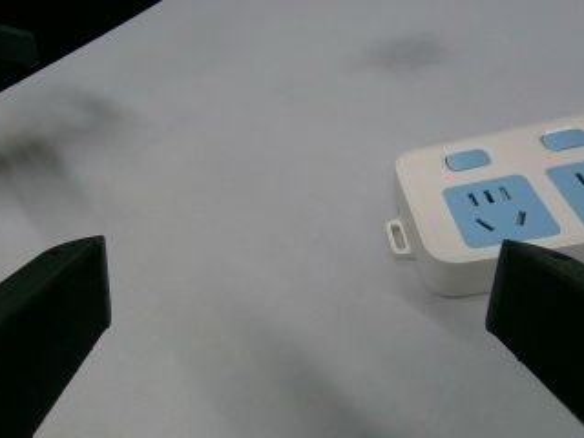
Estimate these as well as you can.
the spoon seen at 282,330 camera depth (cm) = Not in view
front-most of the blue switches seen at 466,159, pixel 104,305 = pixel 104,305
